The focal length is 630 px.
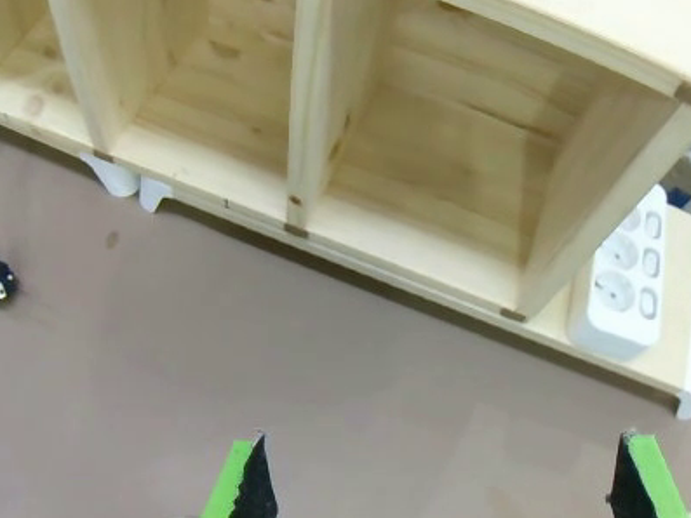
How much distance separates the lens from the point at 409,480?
48.5 centimetres

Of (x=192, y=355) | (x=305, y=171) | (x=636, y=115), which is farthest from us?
(x=192, y=355)

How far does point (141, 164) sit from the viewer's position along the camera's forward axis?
520 millimetres

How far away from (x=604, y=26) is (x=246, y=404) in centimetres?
38.8

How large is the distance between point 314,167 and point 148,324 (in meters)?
0.21

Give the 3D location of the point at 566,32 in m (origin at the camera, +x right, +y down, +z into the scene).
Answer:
(0.098, -0.105, 0.262)

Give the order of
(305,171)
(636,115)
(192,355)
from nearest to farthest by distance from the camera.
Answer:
(636,115), (305,171), (192,355)

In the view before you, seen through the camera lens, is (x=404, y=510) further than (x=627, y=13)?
Yes

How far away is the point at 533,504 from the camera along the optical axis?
1.581 feet

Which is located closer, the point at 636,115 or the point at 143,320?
the point at 636,115

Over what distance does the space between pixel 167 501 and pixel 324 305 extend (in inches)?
8.44

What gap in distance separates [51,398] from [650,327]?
50.2 centimetres

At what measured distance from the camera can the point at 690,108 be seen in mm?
264

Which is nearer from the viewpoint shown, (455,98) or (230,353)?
(230,353)

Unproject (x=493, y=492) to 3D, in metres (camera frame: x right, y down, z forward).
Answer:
(0.119, 0.193, 0.485)

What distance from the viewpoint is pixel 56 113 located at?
53.6 centimetres

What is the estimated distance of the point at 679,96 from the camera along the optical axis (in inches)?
10.22

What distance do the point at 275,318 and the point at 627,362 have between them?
30.7 cm

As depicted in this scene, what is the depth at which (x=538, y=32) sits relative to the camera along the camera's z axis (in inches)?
10.56

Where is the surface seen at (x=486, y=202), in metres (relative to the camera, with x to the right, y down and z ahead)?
(0.120, -0.049, 0.532)

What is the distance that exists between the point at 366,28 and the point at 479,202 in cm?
18.9

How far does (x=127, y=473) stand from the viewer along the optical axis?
46.6cm

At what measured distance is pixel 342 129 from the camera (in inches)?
18.77
